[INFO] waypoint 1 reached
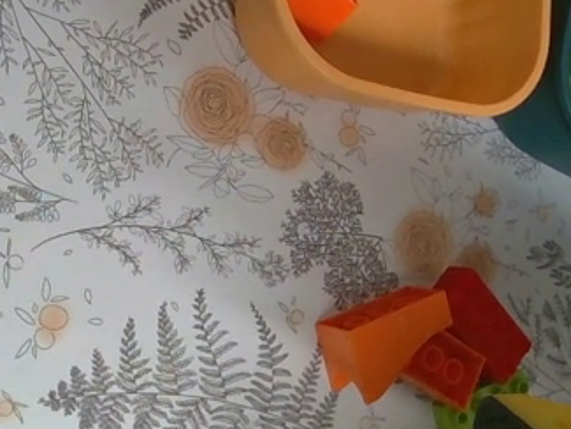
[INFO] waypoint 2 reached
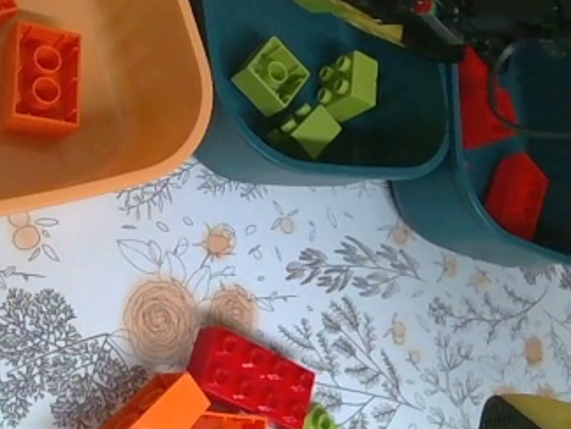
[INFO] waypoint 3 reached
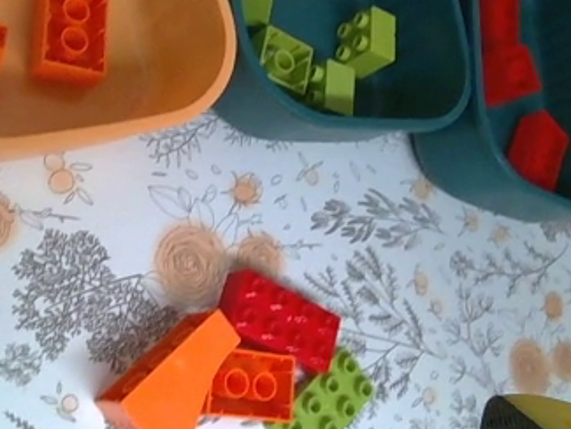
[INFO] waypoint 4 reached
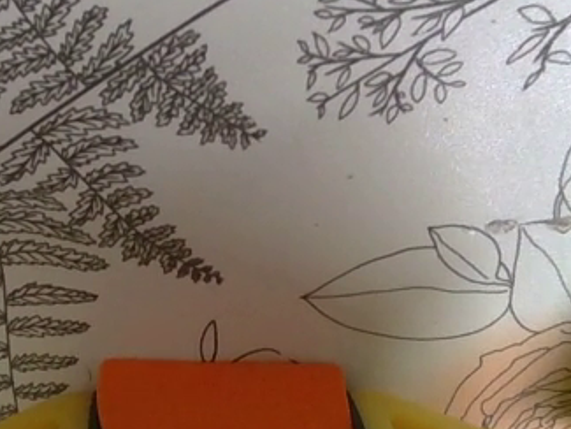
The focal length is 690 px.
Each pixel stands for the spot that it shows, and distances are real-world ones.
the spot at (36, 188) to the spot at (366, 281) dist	0.042 metres
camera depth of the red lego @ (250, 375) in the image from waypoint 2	0.341 metres
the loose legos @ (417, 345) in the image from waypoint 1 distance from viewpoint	0.361 metres
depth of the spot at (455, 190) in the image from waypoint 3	0.453 metres
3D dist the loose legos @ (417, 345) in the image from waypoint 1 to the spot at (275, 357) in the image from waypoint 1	0.073 metres
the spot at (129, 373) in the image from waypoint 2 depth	0.323 metres
